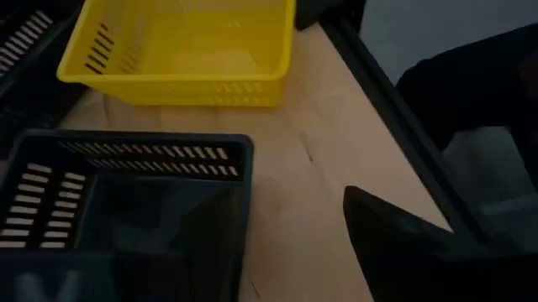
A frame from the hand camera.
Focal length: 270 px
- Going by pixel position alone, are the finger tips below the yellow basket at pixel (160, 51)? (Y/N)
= Y
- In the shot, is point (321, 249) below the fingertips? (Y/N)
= Y
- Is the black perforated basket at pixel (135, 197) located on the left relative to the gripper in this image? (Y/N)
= Y
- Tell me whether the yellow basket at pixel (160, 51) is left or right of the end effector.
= left
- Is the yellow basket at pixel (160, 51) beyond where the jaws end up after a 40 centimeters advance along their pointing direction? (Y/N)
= N
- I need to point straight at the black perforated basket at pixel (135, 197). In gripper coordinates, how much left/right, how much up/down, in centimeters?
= left by 11.3 and down by 4.6
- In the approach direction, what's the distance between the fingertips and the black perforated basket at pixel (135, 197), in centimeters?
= 8.4
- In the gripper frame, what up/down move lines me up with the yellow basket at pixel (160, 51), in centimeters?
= up by 5.9
